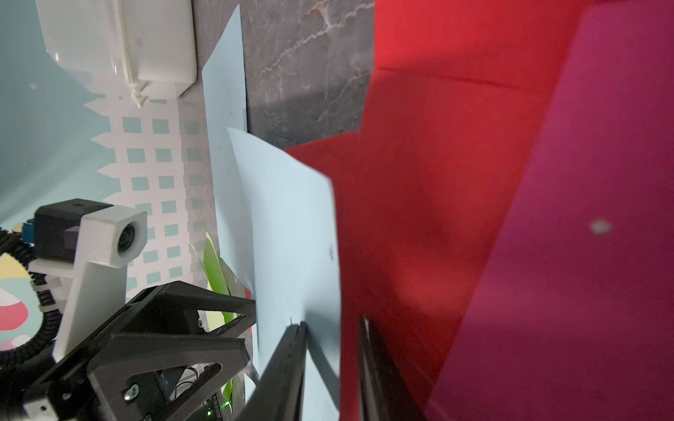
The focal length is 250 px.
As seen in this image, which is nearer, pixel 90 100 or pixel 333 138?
pixel 333 138

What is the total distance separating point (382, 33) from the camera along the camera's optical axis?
77 mm

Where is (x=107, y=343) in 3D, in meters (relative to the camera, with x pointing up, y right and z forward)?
(-0.073, -0.135, 0.141)

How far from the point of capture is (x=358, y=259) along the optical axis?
0.096m

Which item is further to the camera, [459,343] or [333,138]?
[333,138]

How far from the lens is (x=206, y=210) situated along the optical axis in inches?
14.14

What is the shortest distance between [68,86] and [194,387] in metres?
0.574

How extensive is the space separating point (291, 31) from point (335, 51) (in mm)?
39

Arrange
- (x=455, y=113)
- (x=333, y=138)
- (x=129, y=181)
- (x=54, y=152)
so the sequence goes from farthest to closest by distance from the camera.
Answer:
(x=129, y=181) > (x=54, y=152) > (x=333, y=138) > (x=455, y=113)

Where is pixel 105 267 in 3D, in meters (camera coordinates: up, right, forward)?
(-0.035, -0.153, 0.157)

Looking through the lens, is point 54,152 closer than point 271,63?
No

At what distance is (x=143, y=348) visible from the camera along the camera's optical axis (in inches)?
5.61

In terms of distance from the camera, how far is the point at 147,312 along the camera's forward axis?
18.0 cm

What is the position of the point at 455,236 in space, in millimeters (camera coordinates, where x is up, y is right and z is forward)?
(-6, 30, 65)

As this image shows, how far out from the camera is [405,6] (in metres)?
0.070

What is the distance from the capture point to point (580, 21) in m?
0.043

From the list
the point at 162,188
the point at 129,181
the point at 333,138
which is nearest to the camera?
the point at 333,138

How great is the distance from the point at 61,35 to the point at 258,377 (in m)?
0.362

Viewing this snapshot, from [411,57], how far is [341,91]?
0.033m

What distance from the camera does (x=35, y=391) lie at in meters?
0.125

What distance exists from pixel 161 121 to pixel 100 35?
12.89 inches

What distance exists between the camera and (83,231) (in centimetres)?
14.1

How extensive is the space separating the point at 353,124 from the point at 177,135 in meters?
0.610
